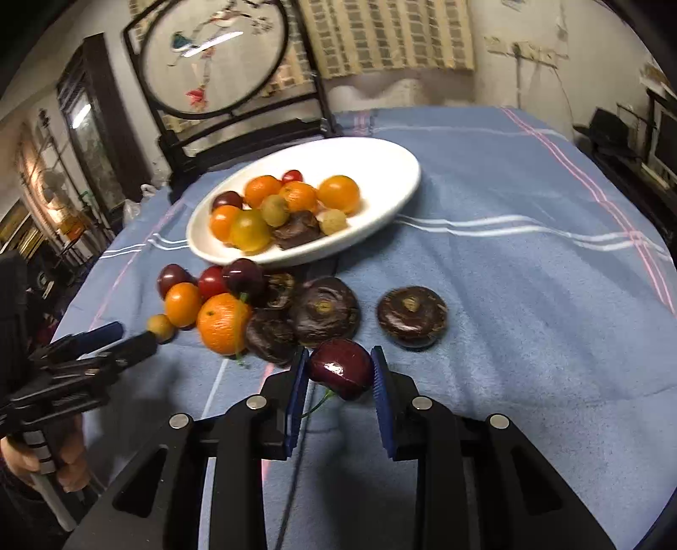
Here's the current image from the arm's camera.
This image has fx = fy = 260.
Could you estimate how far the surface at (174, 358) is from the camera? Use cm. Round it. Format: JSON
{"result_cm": 18}
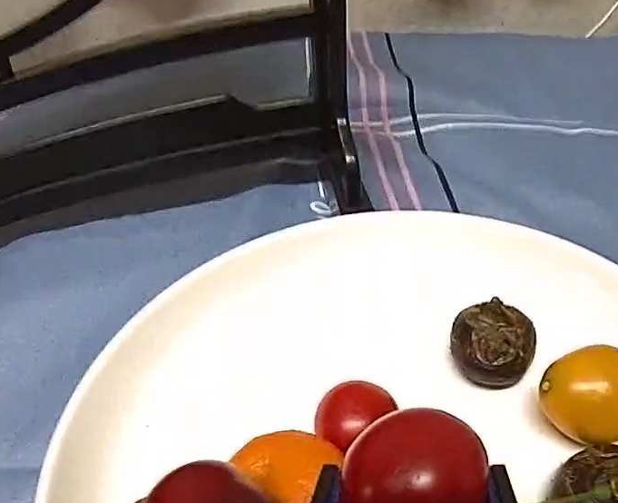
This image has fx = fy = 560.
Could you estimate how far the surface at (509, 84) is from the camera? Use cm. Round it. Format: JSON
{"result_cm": 42}
